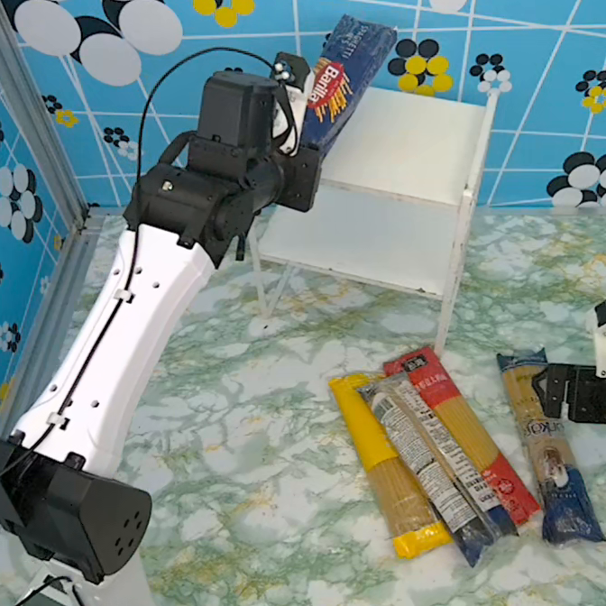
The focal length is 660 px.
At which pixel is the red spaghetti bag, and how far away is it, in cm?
(419, 368), 98.4 cm
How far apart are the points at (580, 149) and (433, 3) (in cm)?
38.8
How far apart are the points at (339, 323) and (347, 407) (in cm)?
16.5
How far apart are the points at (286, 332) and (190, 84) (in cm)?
42.9
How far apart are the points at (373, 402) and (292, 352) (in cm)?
17.5
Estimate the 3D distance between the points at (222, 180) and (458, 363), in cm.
58.6
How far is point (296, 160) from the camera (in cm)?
66.7
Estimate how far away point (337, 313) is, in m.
1.087
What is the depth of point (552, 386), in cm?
79.3
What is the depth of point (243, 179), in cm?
55.7
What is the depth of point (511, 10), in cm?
97.3
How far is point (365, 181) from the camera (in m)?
0.796
